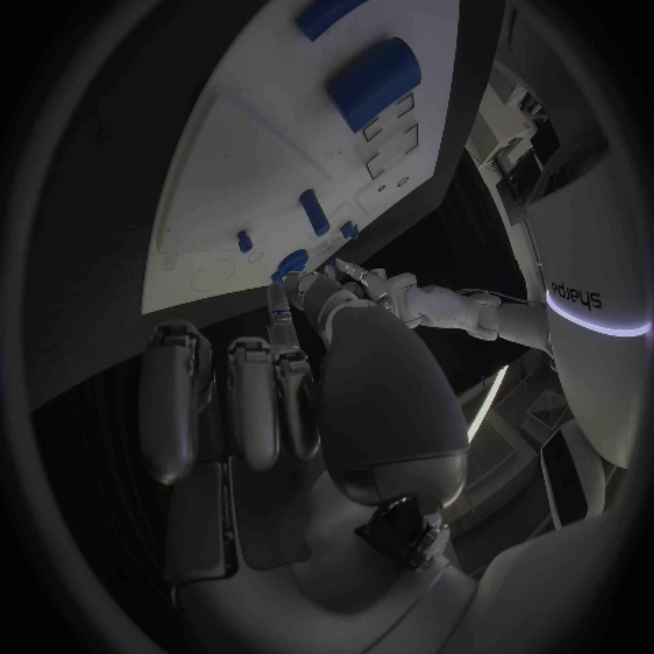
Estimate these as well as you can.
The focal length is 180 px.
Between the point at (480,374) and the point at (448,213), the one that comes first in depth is the point at (448,213).
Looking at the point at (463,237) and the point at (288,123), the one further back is the point at (463,237).
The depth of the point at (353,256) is 57.5 cm.
